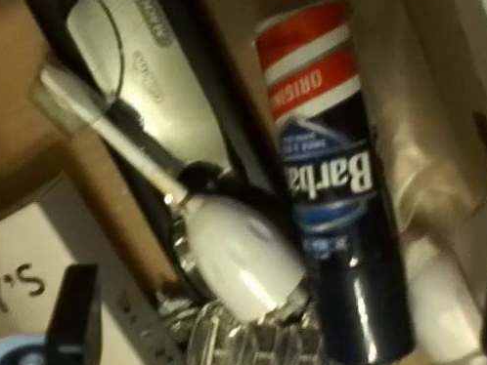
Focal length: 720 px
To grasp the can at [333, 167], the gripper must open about 3.2 centimetres.
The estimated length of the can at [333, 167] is 12.5 centimetres.
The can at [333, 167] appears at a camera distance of 24.1 centimetres.
